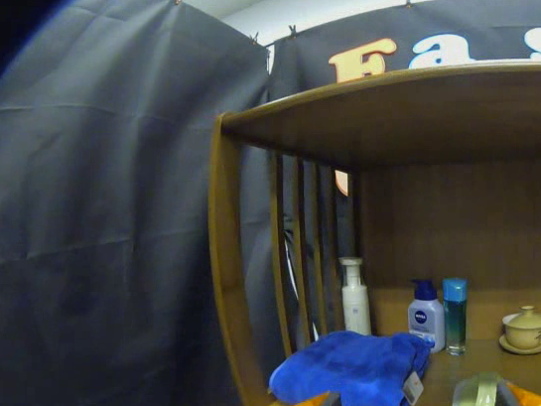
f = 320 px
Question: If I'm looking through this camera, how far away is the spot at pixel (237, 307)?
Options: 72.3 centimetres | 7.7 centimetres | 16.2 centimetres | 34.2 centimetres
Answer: 34.2 centimetres

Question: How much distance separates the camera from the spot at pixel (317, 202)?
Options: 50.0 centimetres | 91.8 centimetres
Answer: 50.0 centimetres

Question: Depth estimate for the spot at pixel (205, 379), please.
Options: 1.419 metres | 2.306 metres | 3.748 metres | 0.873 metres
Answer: 0.873 metres

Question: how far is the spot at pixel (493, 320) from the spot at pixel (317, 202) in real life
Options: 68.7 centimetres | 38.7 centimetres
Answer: 38.7 centimetres

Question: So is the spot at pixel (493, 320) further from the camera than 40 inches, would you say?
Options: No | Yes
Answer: No

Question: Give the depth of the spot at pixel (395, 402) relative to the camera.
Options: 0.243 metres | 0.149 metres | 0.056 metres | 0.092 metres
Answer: 0.243 metres

